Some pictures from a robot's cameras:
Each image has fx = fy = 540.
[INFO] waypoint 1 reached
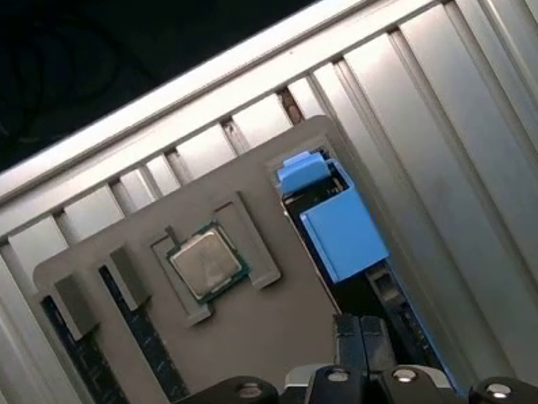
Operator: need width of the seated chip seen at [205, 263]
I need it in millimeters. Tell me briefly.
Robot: The seated chip seen at [205, 263]: about 35 mm.
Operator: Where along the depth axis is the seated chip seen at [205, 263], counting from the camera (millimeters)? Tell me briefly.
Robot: 315 mm or so.
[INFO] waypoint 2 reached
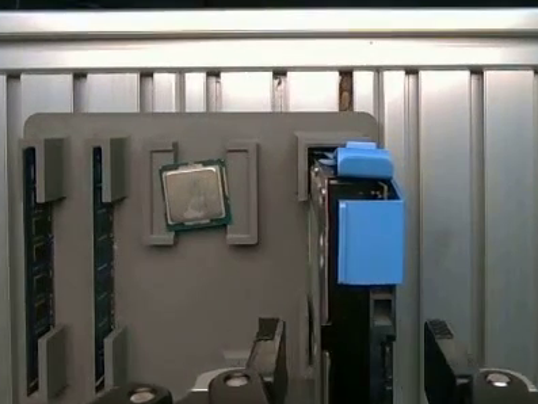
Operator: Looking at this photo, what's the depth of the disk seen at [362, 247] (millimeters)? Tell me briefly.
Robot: It's 165 mm away.
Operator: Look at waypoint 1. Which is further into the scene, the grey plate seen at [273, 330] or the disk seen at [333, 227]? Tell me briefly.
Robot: I think the grey plate.
